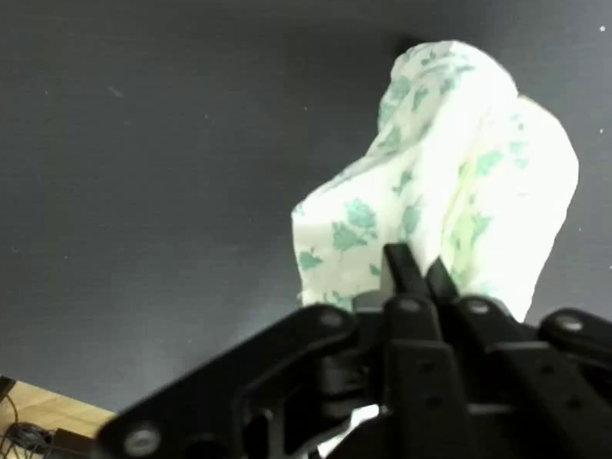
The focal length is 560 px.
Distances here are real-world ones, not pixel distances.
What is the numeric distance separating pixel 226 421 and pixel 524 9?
0.291 metres

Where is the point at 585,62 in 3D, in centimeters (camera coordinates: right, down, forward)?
(15.6, -9.3, 31.2)

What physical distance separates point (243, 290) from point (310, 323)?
344mm

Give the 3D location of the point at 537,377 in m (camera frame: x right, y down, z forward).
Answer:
(0.039, 0.025, 0.095)

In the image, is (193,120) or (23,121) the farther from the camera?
(23,121)

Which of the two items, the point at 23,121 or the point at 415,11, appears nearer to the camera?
the point at 415,11

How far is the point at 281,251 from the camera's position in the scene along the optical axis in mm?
427

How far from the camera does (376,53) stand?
330mm

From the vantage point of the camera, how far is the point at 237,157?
389 mm

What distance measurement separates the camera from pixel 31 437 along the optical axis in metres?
2.014

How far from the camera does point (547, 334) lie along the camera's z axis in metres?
0.120

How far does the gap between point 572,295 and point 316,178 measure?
0.656 feet

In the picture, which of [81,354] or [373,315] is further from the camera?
[81,354]

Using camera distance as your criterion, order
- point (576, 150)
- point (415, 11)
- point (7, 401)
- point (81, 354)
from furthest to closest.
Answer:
point (7, 401) → point (81, 354) → point (576, 150) → point (415, 11)

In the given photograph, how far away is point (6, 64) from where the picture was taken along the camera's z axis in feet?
1.256

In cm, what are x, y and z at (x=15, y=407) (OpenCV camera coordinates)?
(-103.7, 63.8, 203.5)

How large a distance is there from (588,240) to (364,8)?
0.211m

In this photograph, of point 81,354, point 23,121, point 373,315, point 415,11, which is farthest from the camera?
point 81,354

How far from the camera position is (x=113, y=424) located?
0.089m

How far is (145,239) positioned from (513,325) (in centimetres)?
36.8

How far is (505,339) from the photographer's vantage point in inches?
4.42

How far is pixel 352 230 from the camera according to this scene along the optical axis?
0.600 ft

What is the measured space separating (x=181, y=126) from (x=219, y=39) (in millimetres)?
68
